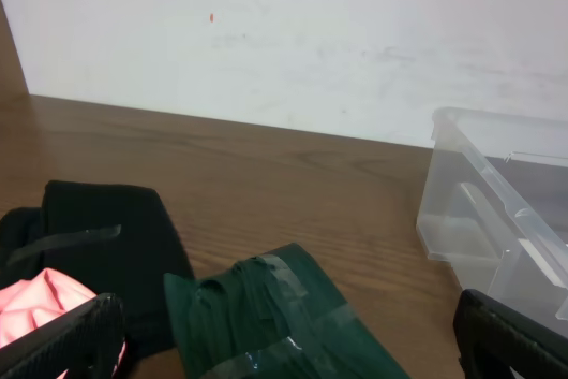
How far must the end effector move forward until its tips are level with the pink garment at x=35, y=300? 8.8 cm
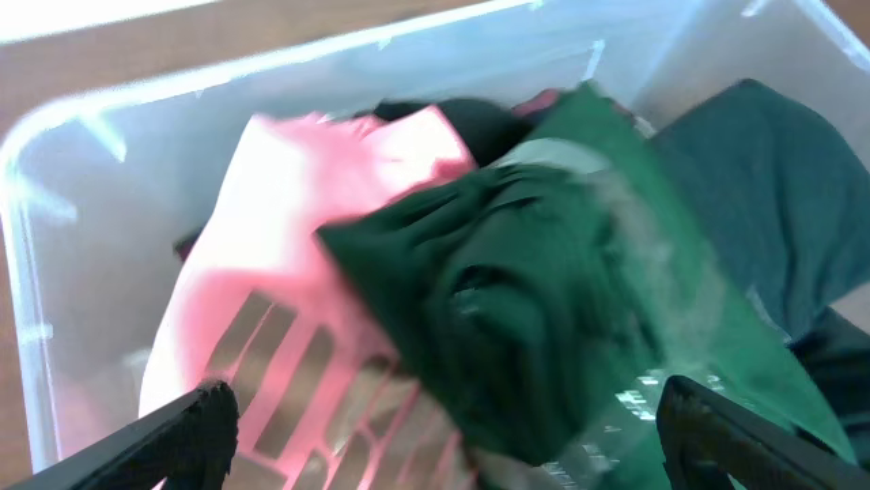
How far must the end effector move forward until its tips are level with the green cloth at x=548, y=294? 4.1 cm
